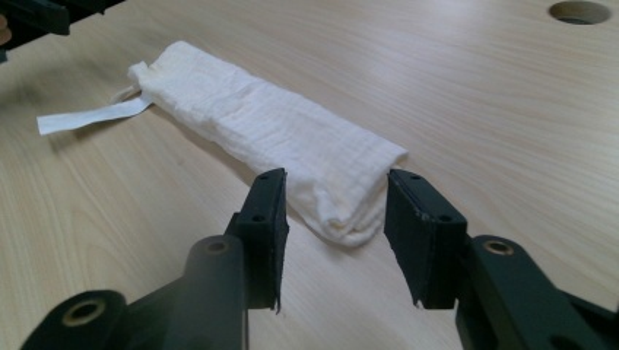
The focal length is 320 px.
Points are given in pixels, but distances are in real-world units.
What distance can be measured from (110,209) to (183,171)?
0.056 metres

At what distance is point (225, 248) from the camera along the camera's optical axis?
0.070 m

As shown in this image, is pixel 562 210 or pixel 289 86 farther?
pixel 289 86

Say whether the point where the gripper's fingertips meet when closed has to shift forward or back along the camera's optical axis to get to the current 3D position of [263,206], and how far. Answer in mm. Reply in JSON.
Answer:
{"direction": "back", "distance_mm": 30}

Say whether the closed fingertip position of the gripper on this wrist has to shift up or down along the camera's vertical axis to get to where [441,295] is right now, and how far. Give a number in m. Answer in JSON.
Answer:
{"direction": "down", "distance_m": 0.021}

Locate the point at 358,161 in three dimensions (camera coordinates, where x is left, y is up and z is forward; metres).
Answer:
(-0.030, 0.009, 0.187)

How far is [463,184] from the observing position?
0.647 ft

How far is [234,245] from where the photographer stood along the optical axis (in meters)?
0.071

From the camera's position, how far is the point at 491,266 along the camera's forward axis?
0.062 meters

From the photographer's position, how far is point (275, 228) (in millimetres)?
77

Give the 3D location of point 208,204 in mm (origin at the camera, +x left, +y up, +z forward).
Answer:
(68, -20, 215)

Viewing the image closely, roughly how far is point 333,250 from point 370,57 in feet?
0.654

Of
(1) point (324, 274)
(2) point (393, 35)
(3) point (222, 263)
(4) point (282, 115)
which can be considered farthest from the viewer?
(2) point (393, 35)

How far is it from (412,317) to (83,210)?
23.1cm

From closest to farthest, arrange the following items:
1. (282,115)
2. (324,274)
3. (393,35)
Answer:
1. (324,274)
2. (282,115)
3. (393,35)

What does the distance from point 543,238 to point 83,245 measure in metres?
0.279

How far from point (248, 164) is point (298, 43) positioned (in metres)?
0.180

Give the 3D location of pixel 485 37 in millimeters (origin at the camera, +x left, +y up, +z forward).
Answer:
(-166, 130, 294)

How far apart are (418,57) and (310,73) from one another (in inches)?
3.93

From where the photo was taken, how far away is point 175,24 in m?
0.418

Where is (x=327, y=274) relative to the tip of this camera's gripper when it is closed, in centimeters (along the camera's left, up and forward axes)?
(-0.2, -4.6, 6.1)

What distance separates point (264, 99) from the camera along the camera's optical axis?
232 mm

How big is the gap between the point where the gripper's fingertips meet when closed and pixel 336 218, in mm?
67

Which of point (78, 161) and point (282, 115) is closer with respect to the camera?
point (282, 115)

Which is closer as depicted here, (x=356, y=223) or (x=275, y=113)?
(x=356, y=223)

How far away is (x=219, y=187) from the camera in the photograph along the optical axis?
0.224m

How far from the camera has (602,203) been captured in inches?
6.94
